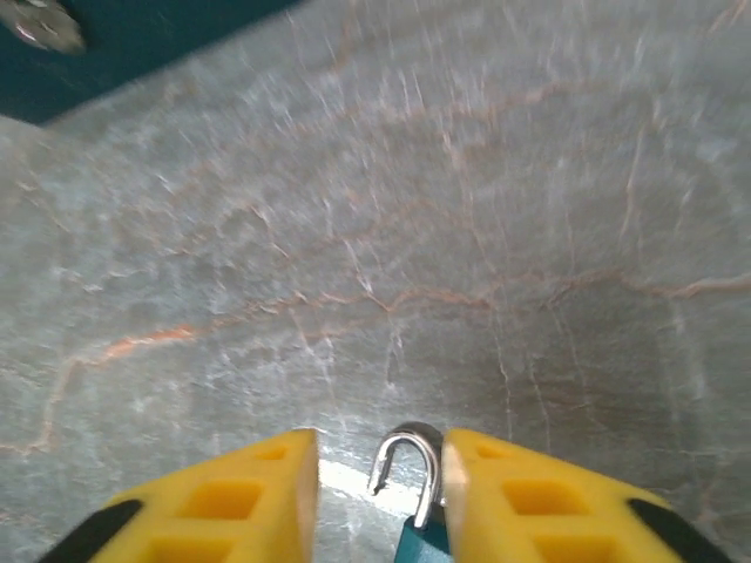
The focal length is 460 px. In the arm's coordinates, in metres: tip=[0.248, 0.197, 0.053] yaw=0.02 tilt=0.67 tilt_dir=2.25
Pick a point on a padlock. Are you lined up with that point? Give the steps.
Padlock: pixel (424, 542)
Spot straight below the gripper: (446, 408)
Gap right in the picture ≈ -0.004 m
Gap up in the picture ≈ -0.034 m
Picture right, in the arm's axes = (cos(yaw), sin(yaw)) = (cos(0.02), sin(0.02)) = (1.000, 0.020)
Picture up, in the arm's axes = (-sin(yaw), cos(yaw)) = (-0.020, 1.000)
Move = gap right × picture right + gap up × picture up = -0.004 × (1.000, 0.020) + (-0.034) × (-0.020, 1.000) = (-0.003, -0.034) m
Target = tip + move = (0.248, 0.197) + (-0.003, -0.034) = (0.245, 0.163) m
Length of the move = √((-0.003)² + (-0.034)²) = 0.034 m
Lined up (within 0.02 m)? 0.034 ≥ 0.02, so no
